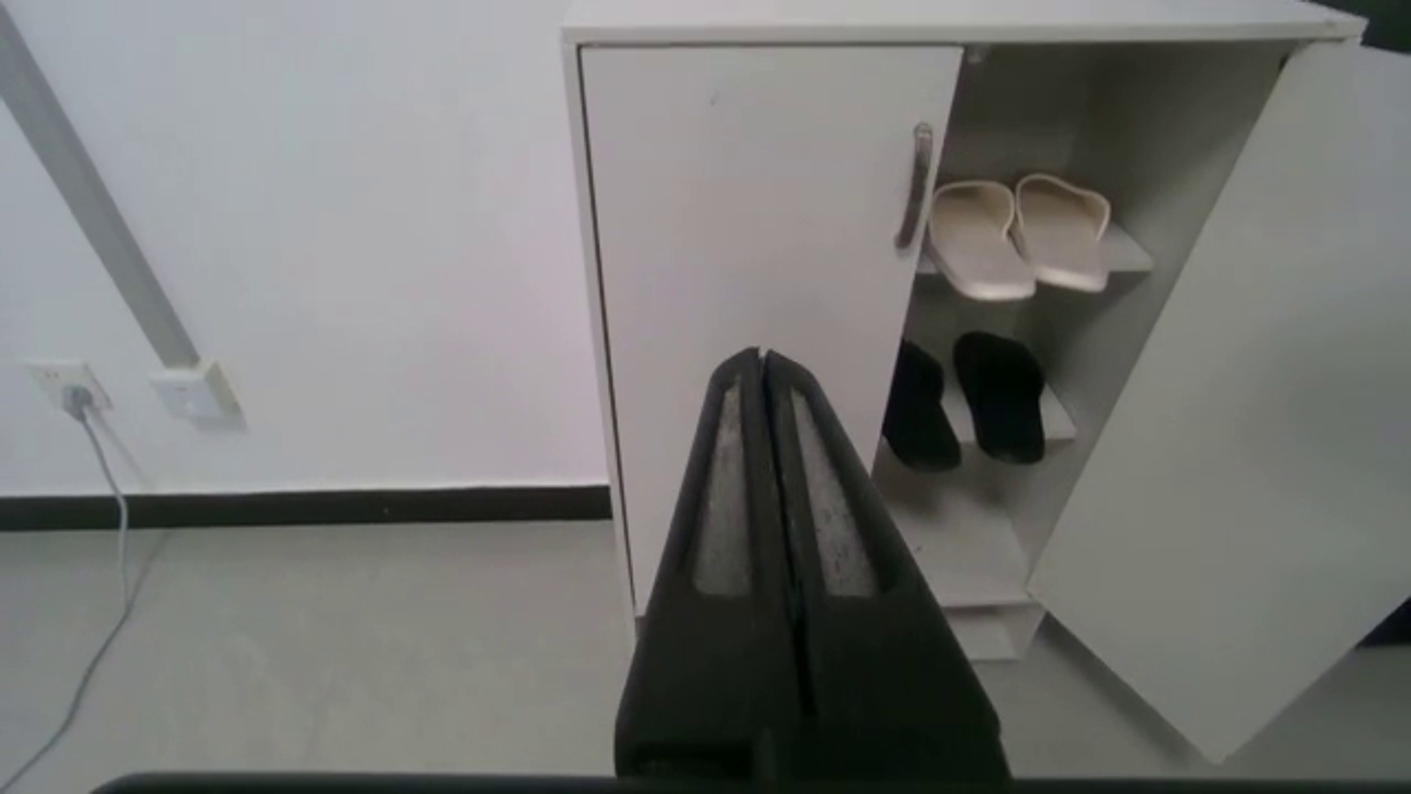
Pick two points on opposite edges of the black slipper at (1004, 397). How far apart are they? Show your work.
Actual span ~ 7.4 cm
Opposite edges: (966, 397), (1039, 397)
Apparent span = 1039 - 966 = 73 px
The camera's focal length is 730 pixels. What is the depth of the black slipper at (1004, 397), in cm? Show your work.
Depth = focal length * actual span / apparent span = 730 * 7.4 / 73 = 74.0 cm
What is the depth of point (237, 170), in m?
0.734
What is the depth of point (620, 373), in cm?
57.2
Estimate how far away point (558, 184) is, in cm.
75.0
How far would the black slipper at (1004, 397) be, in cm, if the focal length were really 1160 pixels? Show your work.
Depth = focal length * actual span / apparent span = 1160 * 7.4 / 73 = 117.6 cm
